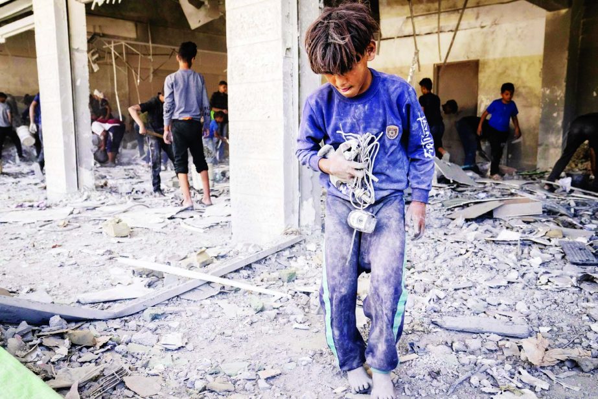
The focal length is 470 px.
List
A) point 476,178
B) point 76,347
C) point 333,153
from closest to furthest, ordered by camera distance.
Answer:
point 333,153
point 76,347
point 476,178

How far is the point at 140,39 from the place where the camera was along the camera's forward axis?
14.7 m

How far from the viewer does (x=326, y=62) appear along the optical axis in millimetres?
2037

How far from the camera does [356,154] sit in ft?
7.30

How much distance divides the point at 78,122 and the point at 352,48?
7372 millimetres

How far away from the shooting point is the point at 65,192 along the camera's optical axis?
809cm

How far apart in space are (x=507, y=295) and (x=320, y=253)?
1659 millimetres

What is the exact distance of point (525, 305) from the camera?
346cm

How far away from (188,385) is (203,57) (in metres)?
15.1

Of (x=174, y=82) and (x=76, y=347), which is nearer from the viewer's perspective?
(x=76, y=347)

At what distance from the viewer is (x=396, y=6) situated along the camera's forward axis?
1143 cm

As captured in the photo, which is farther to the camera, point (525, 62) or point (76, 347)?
point (525, 62)

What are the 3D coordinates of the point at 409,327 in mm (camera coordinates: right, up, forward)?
(724, -843, 3121)

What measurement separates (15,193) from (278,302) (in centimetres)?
742

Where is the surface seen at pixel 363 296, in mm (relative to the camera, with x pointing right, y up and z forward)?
(500, -745, 3666)

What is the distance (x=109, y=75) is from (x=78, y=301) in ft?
43.0

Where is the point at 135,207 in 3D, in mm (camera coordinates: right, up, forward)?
(-2455, -127, 7141)

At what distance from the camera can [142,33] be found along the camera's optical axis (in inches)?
579

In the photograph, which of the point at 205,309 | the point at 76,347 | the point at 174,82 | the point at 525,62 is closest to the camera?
the point at 76,347

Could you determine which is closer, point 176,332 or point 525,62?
point 176,332

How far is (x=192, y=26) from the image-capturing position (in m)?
8.62

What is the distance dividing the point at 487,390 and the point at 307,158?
4.92 ft

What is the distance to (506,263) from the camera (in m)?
4.31
